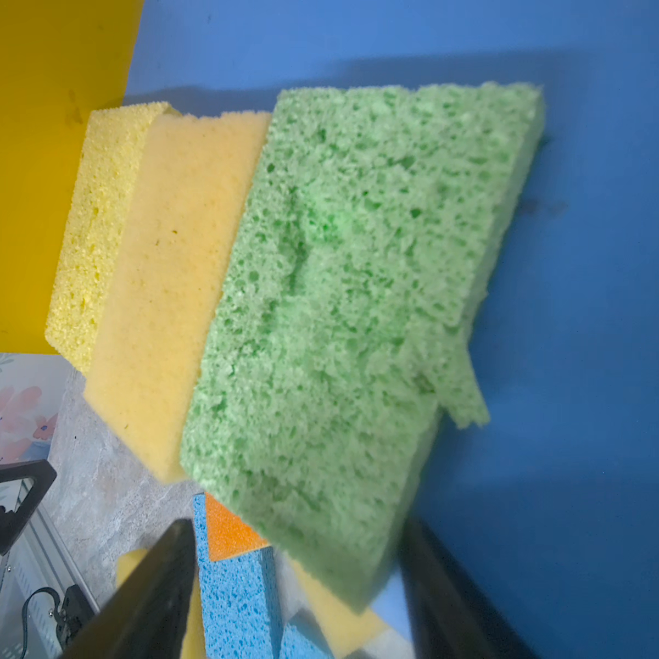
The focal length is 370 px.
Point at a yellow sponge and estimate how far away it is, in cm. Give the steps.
Pixel: (113, 143)
Edge pixels: (54, 347), (134, 105)
Span in the image = sqrt((134 - 54)^2 + (347 - 105)^2) = 255 px
True span ≈ 12.3 cm
Distance from the camera = focal length * true span / span in the image = 370 * 12.3 / 255 = 17.8 cm
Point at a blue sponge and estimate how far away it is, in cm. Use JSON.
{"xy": [238, 582], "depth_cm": 29.3}
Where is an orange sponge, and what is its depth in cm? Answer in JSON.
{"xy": [234, 539], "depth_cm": 26.6}
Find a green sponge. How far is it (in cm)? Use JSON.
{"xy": [392, 170], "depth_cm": 8.9}
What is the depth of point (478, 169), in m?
0.077
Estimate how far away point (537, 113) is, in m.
0.073
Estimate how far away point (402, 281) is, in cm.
8.4
